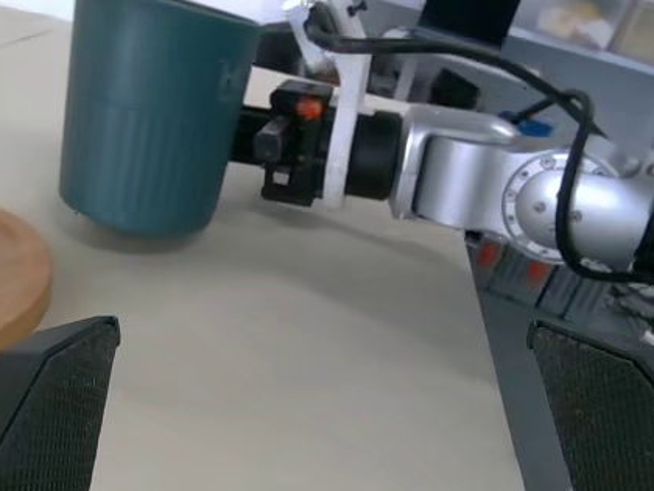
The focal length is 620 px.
Nearer to camera: pixel (312, 257), or the mug at pixel (145, 123)?
Options: pixel (312, 257) | the mug at pixel (145, 123)
the mug at pixel (145, 123)
Along the camera's depth axis, how much farther is pixel (295, 317) than pixel (257, 404)?
Options: 4.2 cm | 3.0 cm | 6.0 cm | 2.1 cm
6.0 cm
Please report the distance between the lens and pixel (92, 339).
Options: 1.3 cm | 4.7 cm | 2.5 cm | 8.8 cm
8.8 cm
Which sits in front relative to the camera, pixel (408, 116) or pixel (307, 314)?
Options: pixel (408, 116) | pixel (307, 314)
pixel (307, 314)
Estimate the distance from the camera to pixel (209, 134).
Options: 51.0 cm | 15.3 cm | 93.2 cm | 27.9 cm
27.9 cm
So how far is pixel (307, 314) from the mug at pixel (145, 123)?
Options: 20.2 cm | 6.5 cm | 11.5 cm | 35.7 cm
11.5 cm
